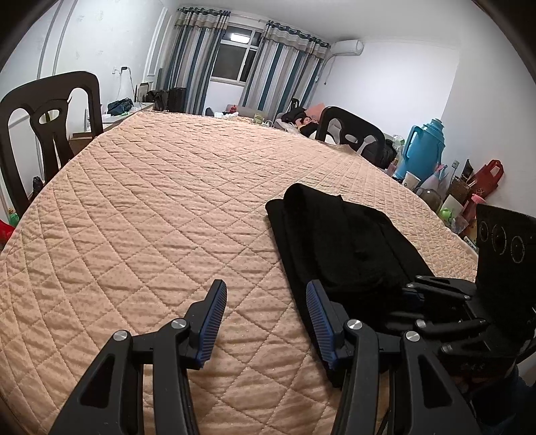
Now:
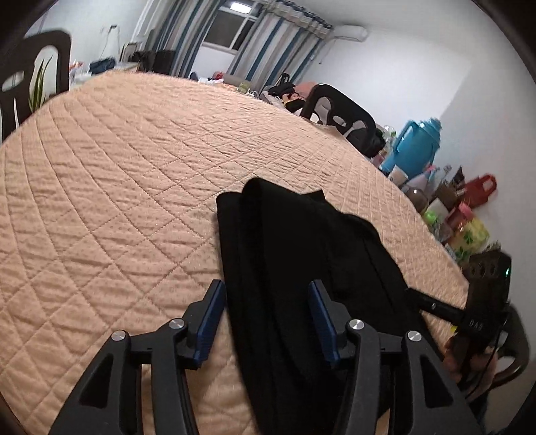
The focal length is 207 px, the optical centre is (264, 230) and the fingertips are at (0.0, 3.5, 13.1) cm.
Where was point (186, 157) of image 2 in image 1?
[234, 180]
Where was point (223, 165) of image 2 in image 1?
[264, 185]
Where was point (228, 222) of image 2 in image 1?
[278, 222]
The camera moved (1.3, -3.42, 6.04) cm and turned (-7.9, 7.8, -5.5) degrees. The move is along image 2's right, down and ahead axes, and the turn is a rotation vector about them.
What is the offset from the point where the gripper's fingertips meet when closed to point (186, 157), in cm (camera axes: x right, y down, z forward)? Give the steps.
Same point in image 1: (234, 180)
Lens distortion: too large to triangulate
Depth by eye: about 19.5 cm
Right of the camera: about -8.2 cm
Down from the camera: about -7.5 cm
Offset = (right, down, depth) - fingertips = (-8.2, -7.5, 19.5) - (0.0, 3.5, 13.1) = (-8.2, -11.0, 6.4) cm
Would the fingertips close on that exact spot? no
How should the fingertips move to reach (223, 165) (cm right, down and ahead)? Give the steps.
Same point in image 1: (264, 185)
Lens distortion: too large to triangulate
Depth by eye: about 21.4 cm
Right of the camera: about -4.4 cm
Down from the camera: about -7.0 cm
Offset = (right, down, depth) - fingertips = (-4.4, -7.0, 21.4) - (0.0, 3.5, 13.1) = (-4.4, -10.5, 8.3) cm
Would the fingertips close on that exact spot? no
